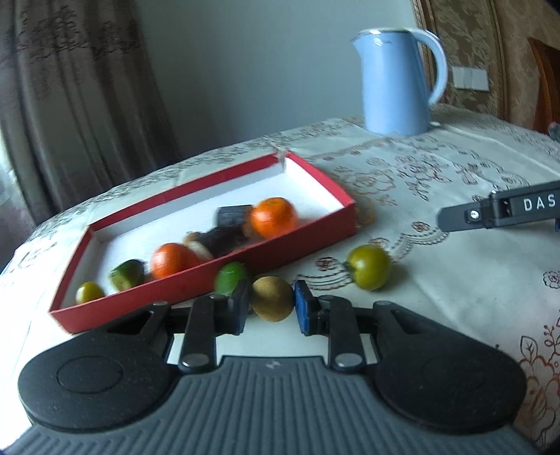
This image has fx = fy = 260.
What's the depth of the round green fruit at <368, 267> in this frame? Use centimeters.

approximately 16.7 centimeters

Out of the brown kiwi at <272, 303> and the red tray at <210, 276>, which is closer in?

the brown kiwi

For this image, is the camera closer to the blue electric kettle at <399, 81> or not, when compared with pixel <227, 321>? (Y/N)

N

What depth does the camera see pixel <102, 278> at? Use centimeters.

approximately 25.4 centimeters

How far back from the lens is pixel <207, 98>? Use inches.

approximately 43.1 inches

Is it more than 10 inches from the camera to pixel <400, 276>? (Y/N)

N

